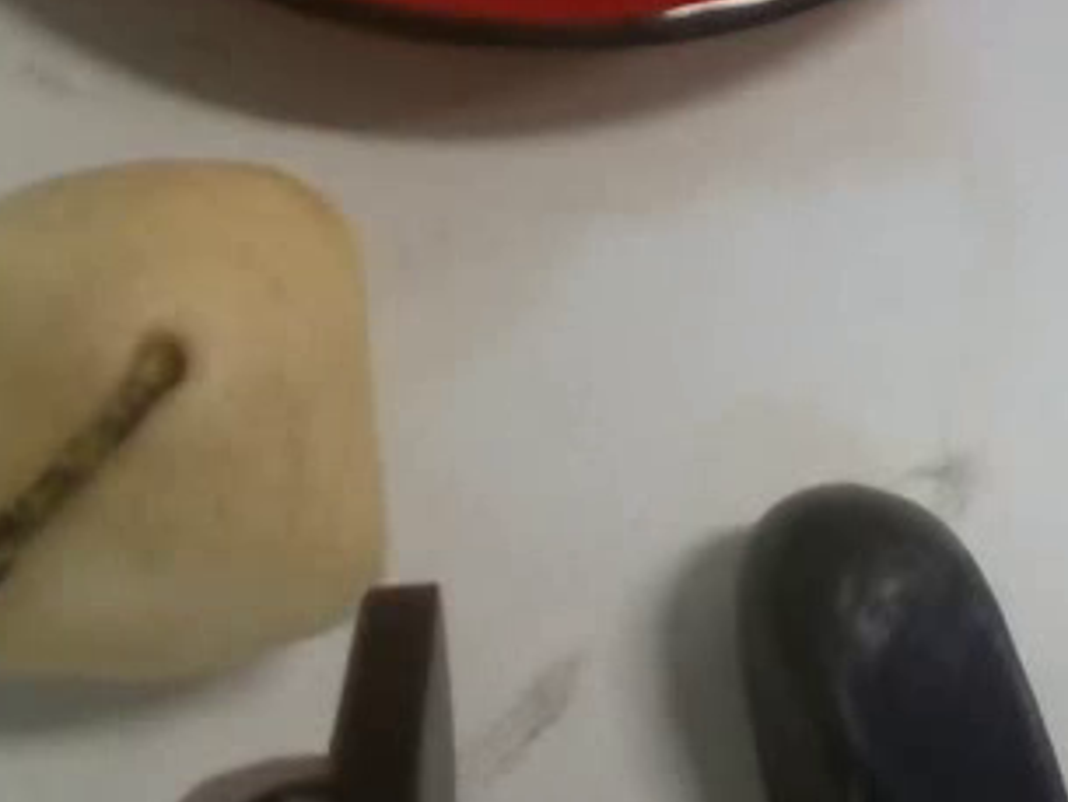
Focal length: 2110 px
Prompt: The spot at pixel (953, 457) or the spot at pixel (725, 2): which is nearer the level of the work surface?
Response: The one that's lower is the spot at pixel (953, 457).

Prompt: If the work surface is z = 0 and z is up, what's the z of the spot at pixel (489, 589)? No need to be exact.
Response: Measured up from the work surface, the spot at pixel (489, 589) is at 0 cm.

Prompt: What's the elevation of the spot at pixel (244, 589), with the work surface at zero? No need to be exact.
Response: The spot at pixel (244, 589) is 7 cm above the work surface.

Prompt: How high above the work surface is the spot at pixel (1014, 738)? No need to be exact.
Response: Measured up from the work surface, the spot at pixel (1014, 738) is at 4 cm.

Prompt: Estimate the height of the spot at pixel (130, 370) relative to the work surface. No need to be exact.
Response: The spot at pixel (130, 370) is 9 cm above the work surface.

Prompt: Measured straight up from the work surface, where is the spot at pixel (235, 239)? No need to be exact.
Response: The spot at pixel (235, 239) is 8 cm above the work surface.

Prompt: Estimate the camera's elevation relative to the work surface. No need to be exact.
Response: The lens's height over the work surface is 33 cm.

